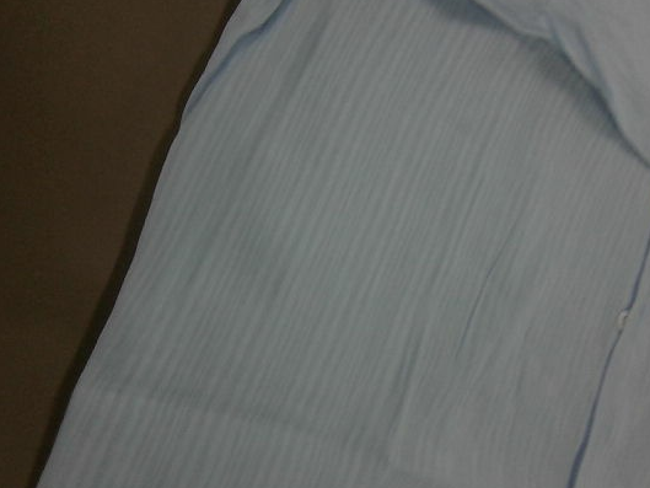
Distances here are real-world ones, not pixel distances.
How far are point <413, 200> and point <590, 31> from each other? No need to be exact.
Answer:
approx. 14 centimetres
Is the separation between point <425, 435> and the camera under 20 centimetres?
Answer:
no
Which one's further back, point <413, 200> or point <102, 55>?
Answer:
point <413, 200>
